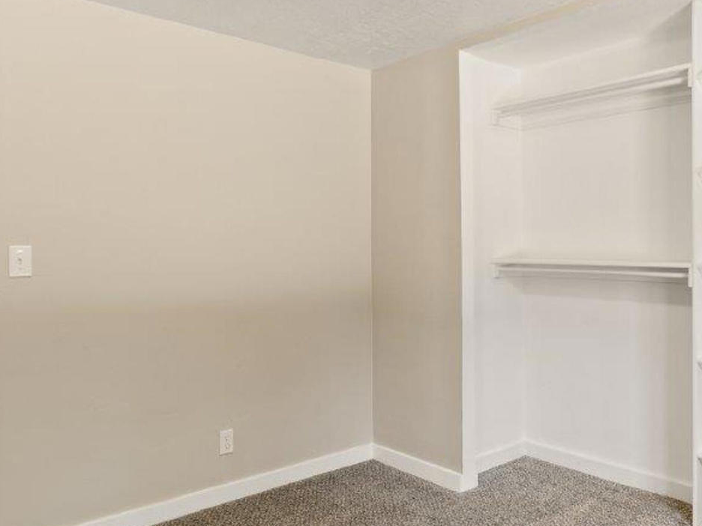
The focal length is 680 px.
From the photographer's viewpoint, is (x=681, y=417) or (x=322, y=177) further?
(x=322, y=177)

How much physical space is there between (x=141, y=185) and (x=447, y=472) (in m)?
2.04

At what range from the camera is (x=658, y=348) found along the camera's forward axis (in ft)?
10.6

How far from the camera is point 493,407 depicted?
3.70 m

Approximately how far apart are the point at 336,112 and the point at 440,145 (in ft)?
2.18

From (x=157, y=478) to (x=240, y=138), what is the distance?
5.39 feet

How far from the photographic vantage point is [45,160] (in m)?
2.85

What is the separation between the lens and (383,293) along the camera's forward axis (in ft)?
12.8

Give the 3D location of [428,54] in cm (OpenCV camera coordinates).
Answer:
(43, -113, 358)

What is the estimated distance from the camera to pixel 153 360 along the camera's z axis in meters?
3.17

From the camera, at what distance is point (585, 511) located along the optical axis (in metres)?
3.09

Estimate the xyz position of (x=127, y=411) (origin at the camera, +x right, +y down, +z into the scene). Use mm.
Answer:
(-965, 646, 3115)

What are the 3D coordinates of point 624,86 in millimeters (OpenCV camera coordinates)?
(1278, -824, 3021)

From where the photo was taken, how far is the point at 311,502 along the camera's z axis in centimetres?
335

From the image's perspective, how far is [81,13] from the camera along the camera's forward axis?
2915 millimetres

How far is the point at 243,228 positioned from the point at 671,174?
211 cm

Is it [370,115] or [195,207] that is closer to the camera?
[195,207]

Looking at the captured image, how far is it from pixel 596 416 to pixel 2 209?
115 inches

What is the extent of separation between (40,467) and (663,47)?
331 centimetres

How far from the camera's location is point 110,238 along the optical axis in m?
3.04

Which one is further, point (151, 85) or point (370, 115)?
point (370, 115)
